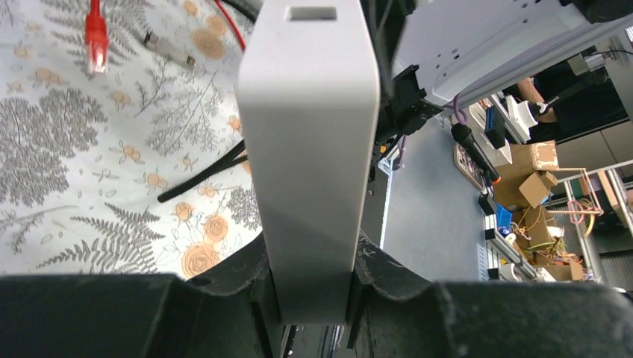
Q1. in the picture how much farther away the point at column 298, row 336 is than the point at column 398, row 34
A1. Close to 153 mm.

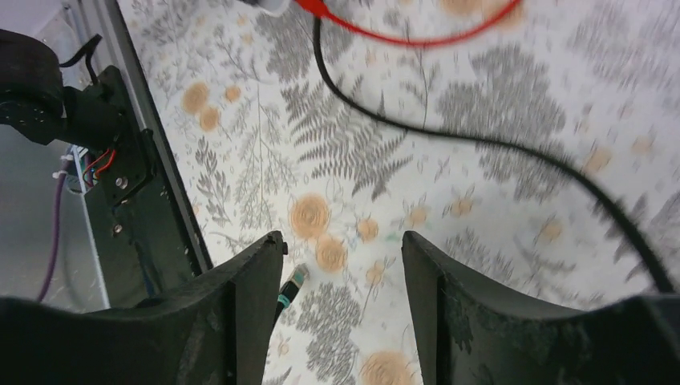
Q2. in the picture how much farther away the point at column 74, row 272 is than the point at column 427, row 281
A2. Close to 315 mm.

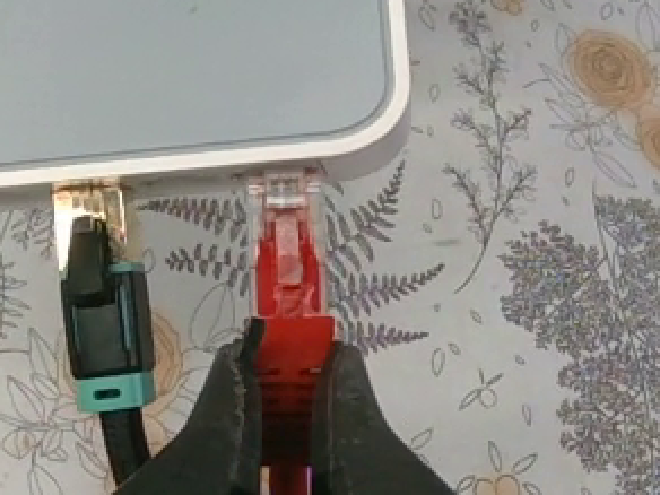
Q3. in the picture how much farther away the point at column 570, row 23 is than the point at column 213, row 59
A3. Close to 281 mm.

